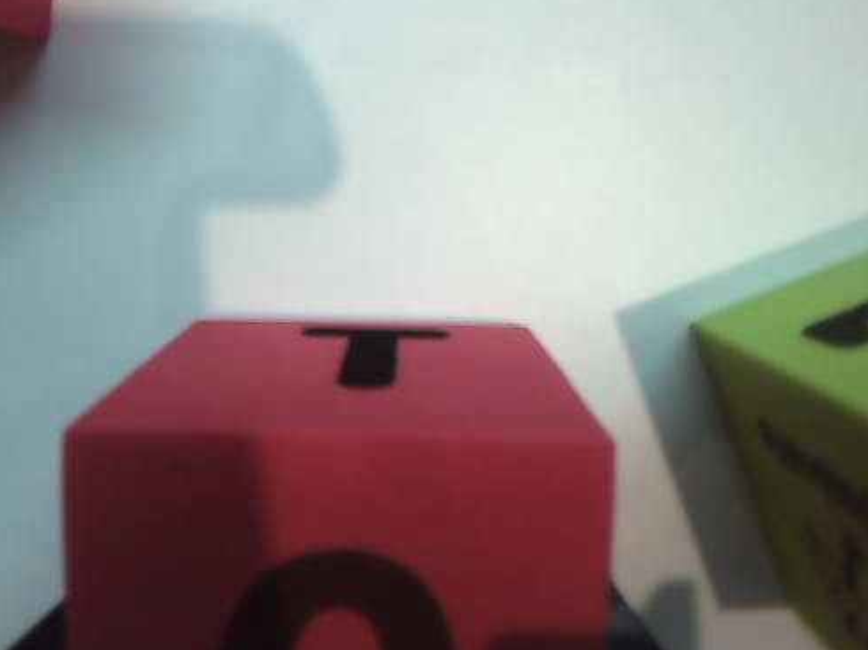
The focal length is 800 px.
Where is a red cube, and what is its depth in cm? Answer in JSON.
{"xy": [321, 496], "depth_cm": 7.4}
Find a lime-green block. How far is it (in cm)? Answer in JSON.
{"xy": [849, 372], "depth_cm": 9.2}
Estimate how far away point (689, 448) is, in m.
0.131
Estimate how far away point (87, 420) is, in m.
0.075
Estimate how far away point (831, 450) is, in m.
0.093
